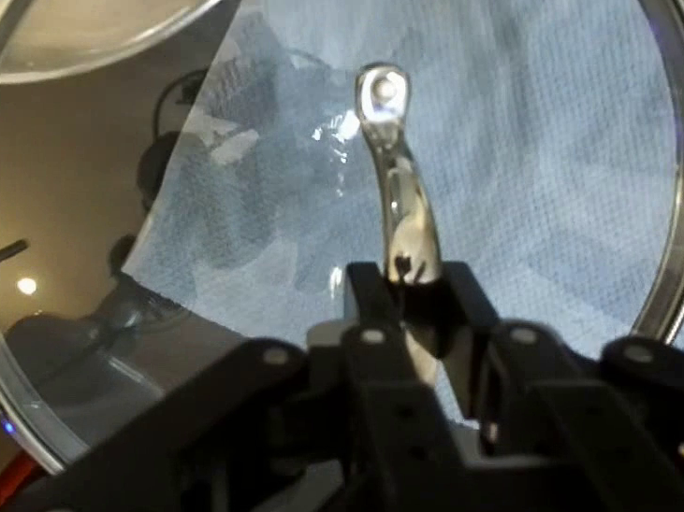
farther from camera (pixel column 388, row 275 vs pixel column 551, row 318): Pixel column 551, row 318.
d(pixel column 551, row 318, pixel column 497, row 134): 11.1 cm.
pixel column 388, row 105 depth value: 17.6 cm.
pixel column 497, row 134 depth (from camera): 37.6 cm.
camera-to-pixel column 188, row 291 distance: 37.3 cm.
pixel column 92, row 478 distance from lens: 8.9 cm.
pixel column 450, row 348 depth estimate: 16.0 cm.
